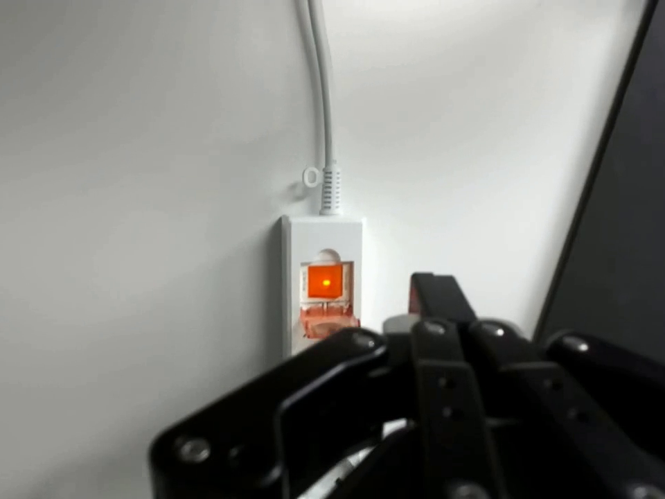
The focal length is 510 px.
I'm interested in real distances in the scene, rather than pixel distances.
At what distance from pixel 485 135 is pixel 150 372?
0.903 ft

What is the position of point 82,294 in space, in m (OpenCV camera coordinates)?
(-0.153, 0.028, 0.315)

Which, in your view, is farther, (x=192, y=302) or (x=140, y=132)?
(x=192, y=302)

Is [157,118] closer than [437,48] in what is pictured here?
Yes

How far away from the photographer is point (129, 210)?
314 millimetres

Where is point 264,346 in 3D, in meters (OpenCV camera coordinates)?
(-0.046, 0.066, 0.344)

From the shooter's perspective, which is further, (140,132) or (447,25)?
(447,25)

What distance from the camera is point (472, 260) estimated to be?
0.365 m

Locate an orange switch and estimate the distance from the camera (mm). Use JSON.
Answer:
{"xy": [325, 283], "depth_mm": 314}

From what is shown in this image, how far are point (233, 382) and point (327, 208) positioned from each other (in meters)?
0.134

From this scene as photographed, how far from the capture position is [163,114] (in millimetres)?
309

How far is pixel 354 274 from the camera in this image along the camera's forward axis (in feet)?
1.024

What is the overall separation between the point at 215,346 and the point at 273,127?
0.484ft

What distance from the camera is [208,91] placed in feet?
1.025

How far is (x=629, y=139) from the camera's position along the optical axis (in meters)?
0.370

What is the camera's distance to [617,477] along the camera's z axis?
0.071 m

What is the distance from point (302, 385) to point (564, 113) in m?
0.336

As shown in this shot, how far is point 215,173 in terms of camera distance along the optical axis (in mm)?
321
